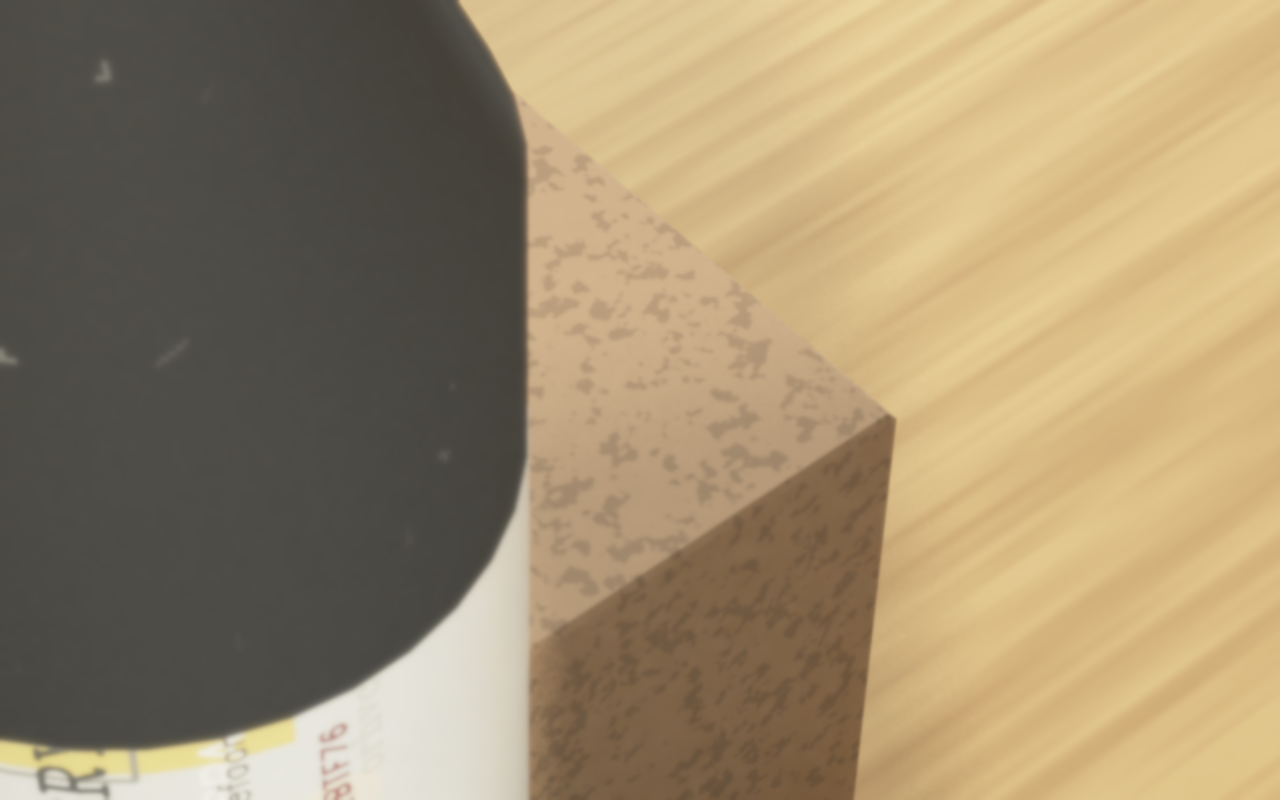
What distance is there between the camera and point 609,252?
1.548 feet

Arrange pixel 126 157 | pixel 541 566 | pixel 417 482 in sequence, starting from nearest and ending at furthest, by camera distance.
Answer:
pixel 126 157 → pixel 417 482 → pixel 541 566

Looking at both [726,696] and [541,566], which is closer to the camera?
[541,566]

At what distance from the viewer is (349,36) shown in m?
0.311

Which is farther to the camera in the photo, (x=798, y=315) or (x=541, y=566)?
(x=798, y=315)

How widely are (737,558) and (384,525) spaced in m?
0.122

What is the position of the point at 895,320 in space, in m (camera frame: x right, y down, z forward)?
(0.039, -0.012, 0.582)

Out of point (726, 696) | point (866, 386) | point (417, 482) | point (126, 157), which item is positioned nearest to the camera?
point (126, 157)

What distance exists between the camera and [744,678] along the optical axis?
1.543 feet

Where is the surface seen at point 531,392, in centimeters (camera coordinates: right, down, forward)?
(-1.3, -0.1, 45.6)

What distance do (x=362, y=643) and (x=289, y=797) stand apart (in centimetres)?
2.0

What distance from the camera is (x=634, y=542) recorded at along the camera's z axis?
0.441 meters

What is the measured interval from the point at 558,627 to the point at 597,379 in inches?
1.51

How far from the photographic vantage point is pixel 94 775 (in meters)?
0.343

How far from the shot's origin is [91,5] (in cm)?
29.6

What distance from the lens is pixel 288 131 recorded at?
307 mm

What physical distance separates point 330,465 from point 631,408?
136 millimetres

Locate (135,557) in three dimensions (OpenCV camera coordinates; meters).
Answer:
(-0.043, 0.013, 0.320)

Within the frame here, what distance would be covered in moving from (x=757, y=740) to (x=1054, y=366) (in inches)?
4.55

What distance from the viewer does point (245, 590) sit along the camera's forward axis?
32.7 centimetres

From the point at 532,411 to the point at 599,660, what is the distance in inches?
1.29

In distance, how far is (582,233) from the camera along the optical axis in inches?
18.66

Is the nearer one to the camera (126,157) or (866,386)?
(126,157)
